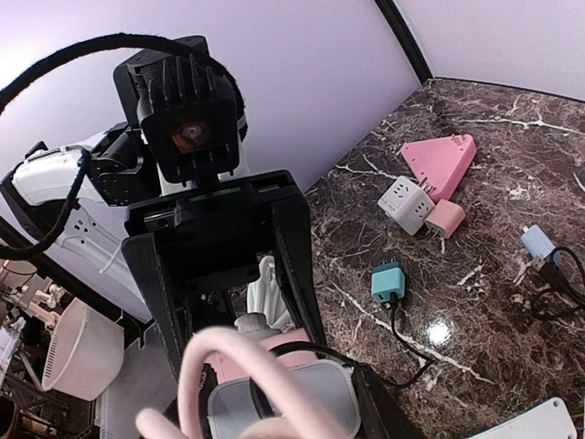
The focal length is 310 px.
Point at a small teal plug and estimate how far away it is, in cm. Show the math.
Pixel: (388, 279)
Edges: (388, 264), (388, 303)
Size in pixels = 303 - 264 = 39 px
Actual size ≈ 5.1 cm
Depth = focal length × actual size / size in pixels = 310 × 5.1 / 39 = 40.5 cm
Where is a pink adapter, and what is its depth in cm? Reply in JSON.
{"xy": [441, 160], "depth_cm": 44.2}
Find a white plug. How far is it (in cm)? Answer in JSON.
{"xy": [407, 203], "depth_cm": 40.1}
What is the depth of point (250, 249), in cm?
18.5
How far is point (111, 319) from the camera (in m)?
0.69
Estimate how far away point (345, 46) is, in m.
0.64
